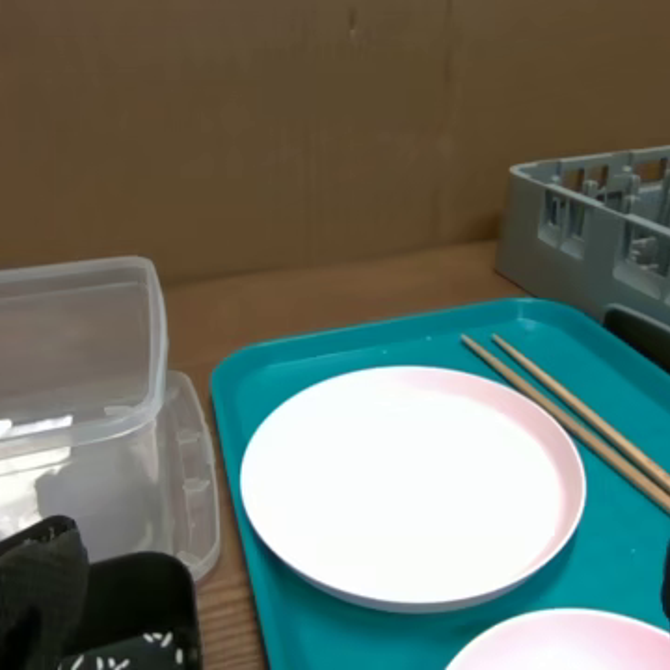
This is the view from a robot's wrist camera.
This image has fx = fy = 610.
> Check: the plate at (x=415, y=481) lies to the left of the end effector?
No.
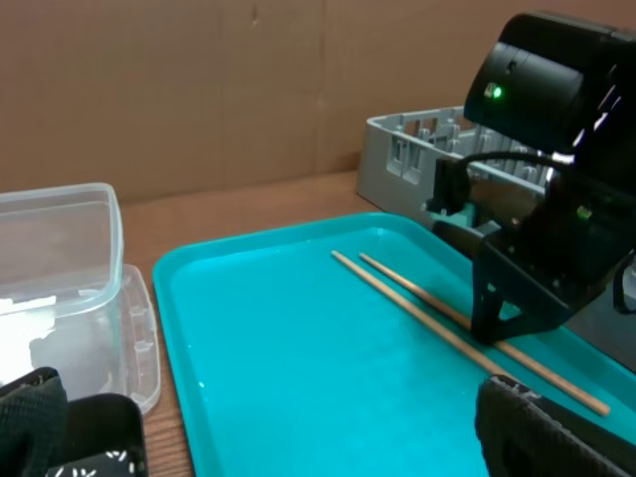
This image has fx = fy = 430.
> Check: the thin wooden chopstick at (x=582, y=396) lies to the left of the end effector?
No.
